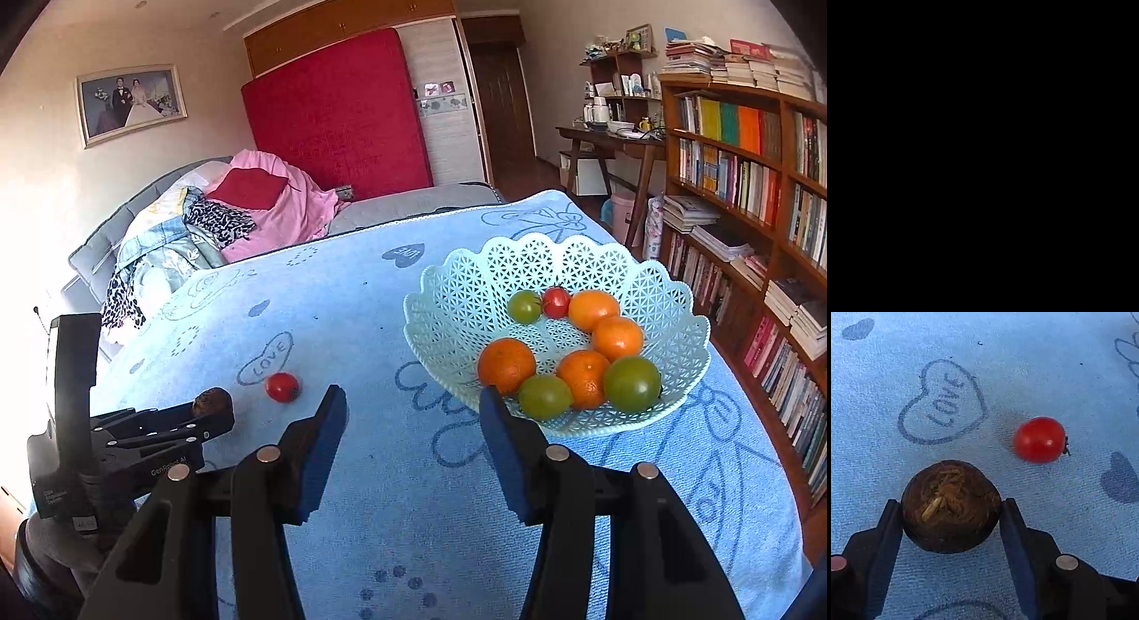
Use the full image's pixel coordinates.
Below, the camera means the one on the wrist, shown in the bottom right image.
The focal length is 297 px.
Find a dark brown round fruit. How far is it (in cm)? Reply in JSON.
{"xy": [950, 506], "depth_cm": 10.7}
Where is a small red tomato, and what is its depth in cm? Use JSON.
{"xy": [1039, 439], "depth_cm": 15.4}
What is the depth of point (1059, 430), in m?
0.158
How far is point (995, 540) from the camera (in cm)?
13.6
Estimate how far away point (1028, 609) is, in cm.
7.1
